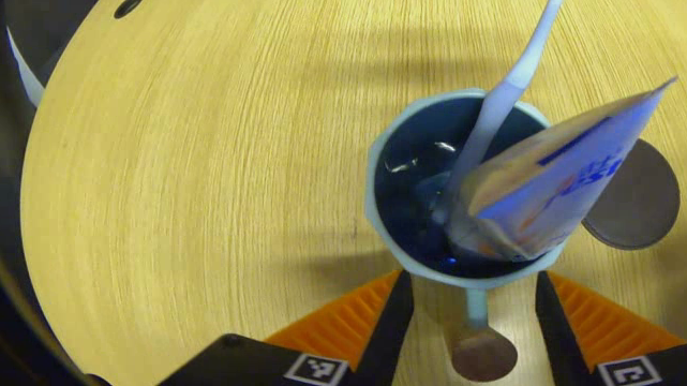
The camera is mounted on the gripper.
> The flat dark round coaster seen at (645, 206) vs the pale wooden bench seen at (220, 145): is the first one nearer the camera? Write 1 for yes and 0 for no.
1
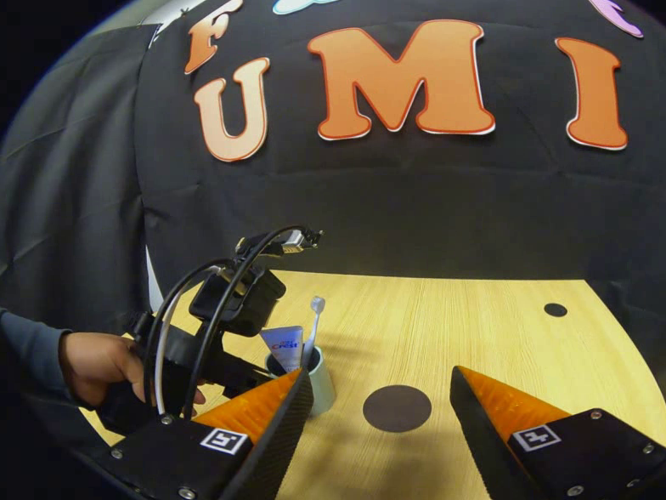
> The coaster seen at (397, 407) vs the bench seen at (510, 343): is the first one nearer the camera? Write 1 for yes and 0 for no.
1
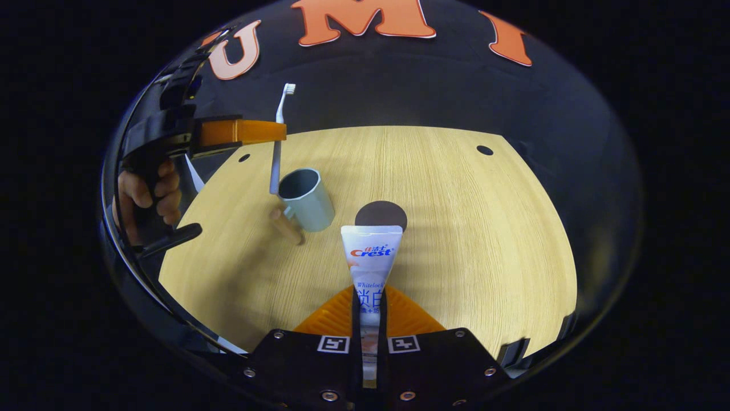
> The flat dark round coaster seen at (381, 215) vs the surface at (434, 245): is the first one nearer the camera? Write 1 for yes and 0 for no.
0
